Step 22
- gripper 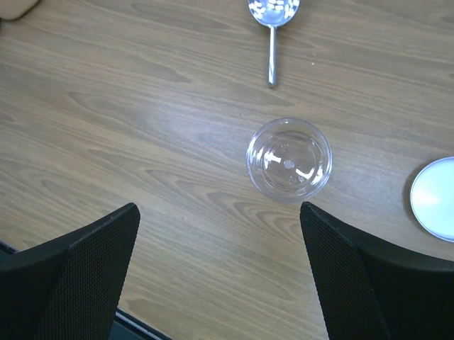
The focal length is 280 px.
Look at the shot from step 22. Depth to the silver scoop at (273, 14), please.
30.9 cm
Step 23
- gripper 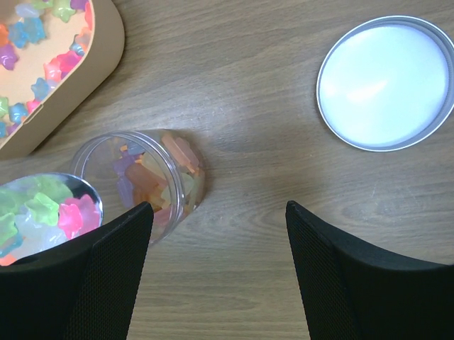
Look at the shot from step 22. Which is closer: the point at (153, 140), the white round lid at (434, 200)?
The white round lid at (434, 200)
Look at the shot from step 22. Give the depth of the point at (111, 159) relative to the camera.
38.4 cm
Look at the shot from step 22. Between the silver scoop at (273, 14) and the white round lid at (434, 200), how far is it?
26.4 cm
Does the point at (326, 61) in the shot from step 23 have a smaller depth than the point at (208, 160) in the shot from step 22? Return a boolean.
True
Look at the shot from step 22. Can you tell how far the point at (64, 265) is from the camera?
8.3 cm
